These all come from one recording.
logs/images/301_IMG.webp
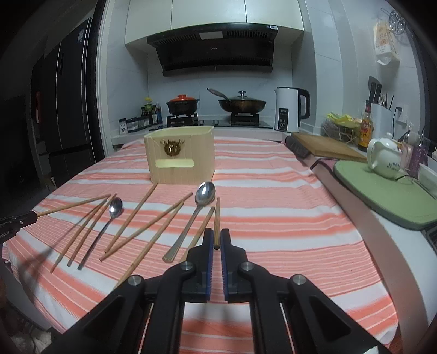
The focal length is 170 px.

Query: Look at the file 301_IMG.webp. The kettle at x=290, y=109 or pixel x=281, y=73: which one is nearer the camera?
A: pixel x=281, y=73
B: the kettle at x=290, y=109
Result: B
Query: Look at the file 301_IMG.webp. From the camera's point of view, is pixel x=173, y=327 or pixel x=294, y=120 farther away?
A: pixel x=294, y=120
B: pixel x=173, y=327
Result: A
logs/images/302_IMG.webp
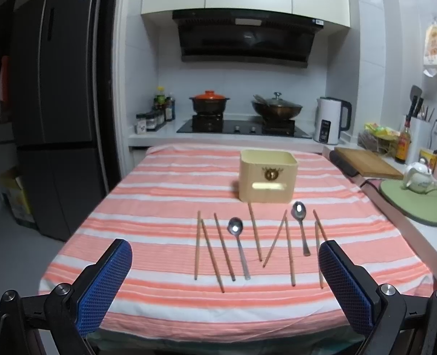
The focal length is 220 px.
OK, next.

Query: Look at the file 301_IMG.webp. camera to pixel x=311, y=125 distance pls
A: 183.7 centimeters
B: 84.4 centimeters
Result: B
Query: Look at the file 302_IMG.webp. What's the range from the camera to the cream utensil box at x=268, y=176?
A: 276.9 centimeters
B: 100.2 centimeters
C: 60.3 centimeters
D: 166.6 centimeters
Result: C
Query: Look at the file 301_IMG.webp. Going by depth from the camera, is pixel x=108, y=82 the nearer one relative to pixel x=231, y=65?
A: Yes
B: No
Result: A
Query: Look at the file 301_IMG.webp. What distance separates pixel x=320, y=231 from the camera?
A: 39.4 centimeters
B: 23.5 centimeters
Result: B
